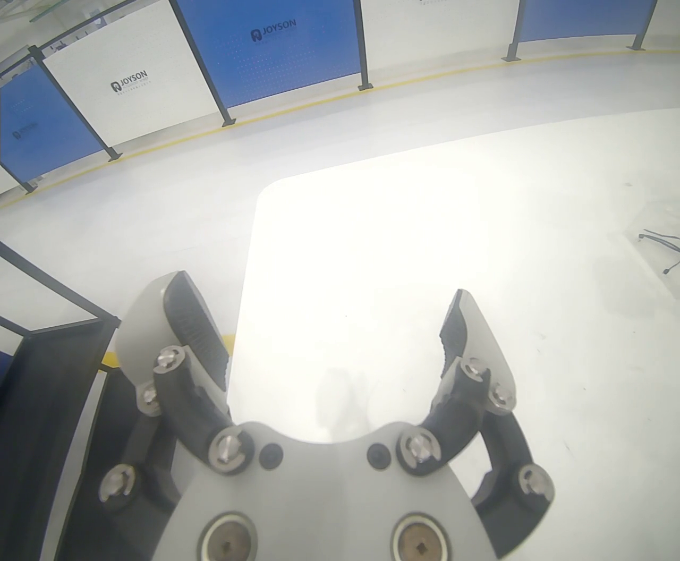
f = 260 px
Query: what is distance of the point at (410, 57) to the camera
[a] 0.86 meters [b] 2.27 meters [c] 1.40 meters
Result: b
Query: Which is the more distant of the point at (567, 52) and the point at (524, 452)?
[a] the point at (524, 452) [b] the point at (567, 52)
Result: b
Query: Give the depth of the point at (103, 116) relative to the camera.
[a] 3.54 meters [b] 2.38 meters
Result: b
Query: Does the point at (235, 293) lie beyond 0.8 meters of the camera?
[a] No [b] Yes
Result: b
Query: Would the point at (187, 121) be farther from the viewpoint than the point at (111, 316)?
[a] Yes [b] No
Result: a
